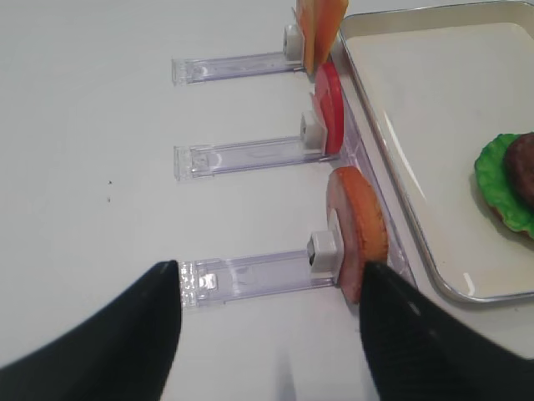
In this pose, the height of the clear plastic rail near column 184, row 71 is 1.7 inches.
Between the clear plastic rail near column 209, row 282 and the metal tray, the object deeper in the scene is the metal tray.
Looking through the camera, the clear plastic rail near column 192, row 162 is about 15.9 inches away.
